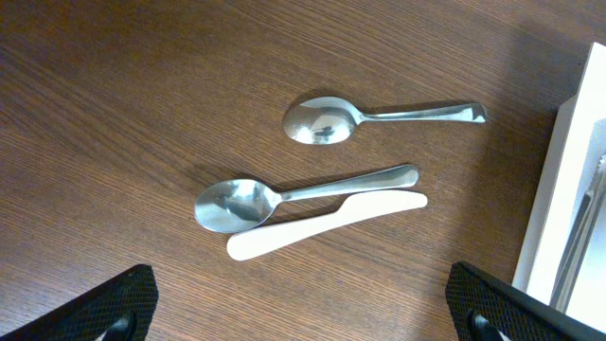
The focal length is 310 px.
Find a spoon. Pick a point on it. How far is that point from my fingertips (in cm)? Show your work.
Where the fingertips would meet: pixel (301, 280), depth ~ 9.5 cm
Spoon: pixel (237, 204), depth ~ 24.1 cm
Forward = object depth - fingertip depth = 24.1 - 9.5 = 14.6 cm
Right of the fingertips ~ -5.2 cm
Down from the fingertips ~ -0.8 cm
Distance = sqrt(forward**2 + right**2 + down**2) = sqrt(14.6**2 + (-5.2)**2 + (-0.8)**2) = 15.5 cm
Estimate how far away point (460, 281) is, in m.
0.088
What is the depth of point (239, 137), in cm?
26.8
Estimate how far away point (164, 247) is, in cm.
25.0
